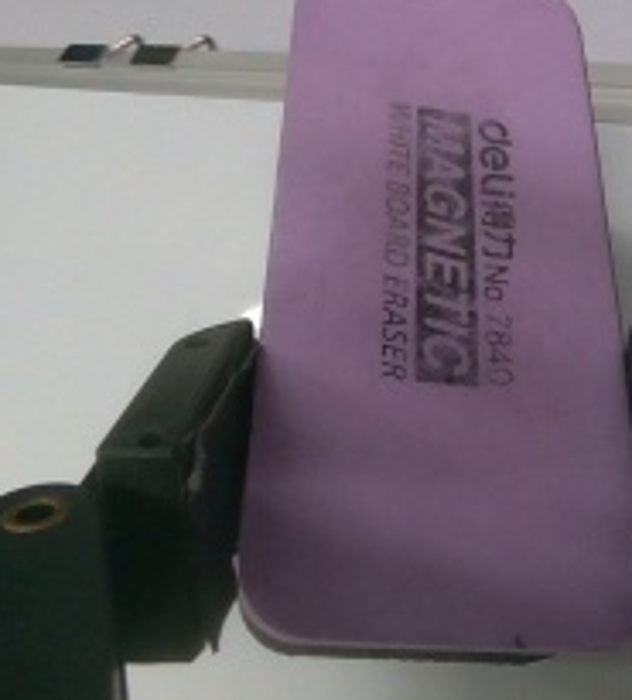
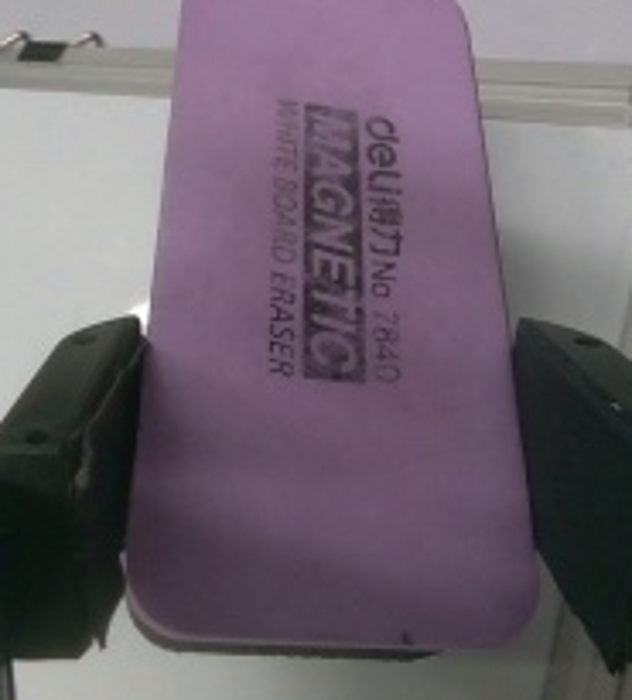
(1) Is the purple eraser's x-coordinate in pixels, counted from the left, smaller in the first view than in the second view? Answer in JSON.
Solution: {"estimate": "no"}
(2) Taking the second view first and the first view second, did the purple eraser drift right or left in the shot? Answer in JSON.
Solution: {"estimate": "right"}
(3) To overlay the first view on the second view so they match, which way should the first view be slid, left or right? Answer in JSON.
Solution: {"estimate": "left"}
